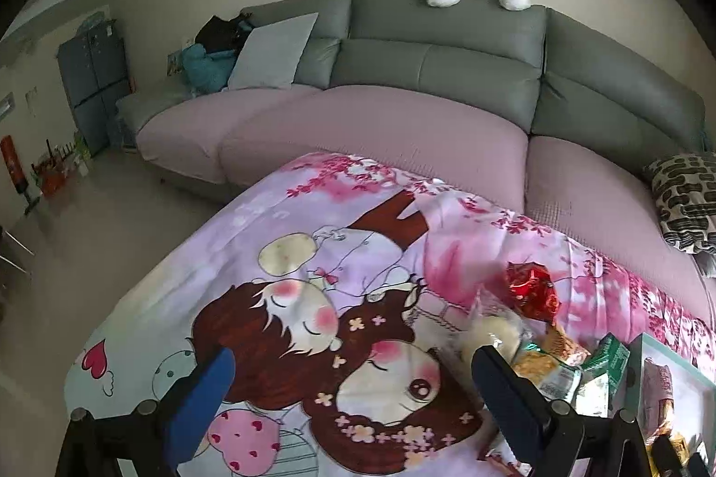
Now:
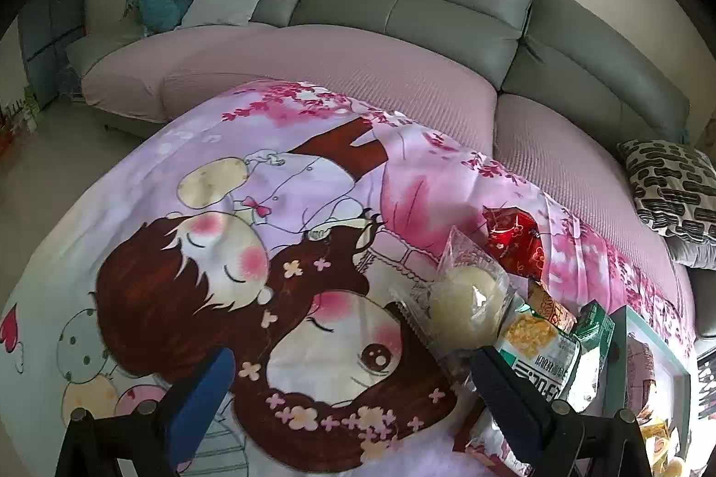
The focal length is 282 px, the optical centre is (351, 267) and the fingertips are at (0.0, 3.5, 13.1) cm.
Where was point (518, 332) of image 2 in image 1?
[525, 365]
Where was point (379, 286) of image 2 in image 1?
[422, 336]
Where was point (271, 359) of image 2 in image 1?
[340, 391]
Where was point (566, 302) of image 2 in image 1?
[584, 337]
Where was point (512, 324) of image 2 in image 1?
[521, 359]
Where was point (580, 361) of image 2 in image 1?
[585, 386]
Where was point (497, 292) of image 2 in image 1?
[511, 336]
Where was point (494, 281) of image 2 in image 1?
[509, 327]
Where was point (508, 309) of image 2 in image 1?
[519, 348]
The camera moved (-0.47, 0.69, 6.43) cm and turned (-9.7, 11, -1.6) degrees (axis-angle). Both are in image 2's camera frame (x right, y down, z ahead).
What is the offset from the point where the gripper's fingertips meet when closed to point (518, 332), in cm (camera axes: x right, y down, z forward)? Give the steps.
In image 1: (525, 365)
Lens distortion: too large to triangulate
Estimated depth ≈ 14.1 cm
Right of the camera ≈ 9.8 cm
Down from the camera ≈ 3.8 cm
Offset = (right, down, depth) − fingertips = (9.8, 3.8, 14.1) − (0.0, 3.5, 13.1) = (9.8, 0.3, 1.0) cm
Between the fingers? no
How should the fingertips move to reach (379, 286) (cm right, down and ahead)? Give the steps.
In image 1: (422, 336)
Lens distortion: too large to triangulate
Estimated depth ≈ 20.2 cm
Right of the camera = (x − centre x) × depth / focal length = (379 − 351) × 20.2 / 282 = 2.0 cm
Down from the camera = (y − centre y) × depth / focal length = (286 − 267) × 20.2 / 282 = 1.4 cm
Offset = (right, down, depth) − fingertips = (2.0, 1.4, 20.2) − (0.0, 3.5, 13.1) = (2.0, -2.1, 7.1) cm
Between the fingers? no
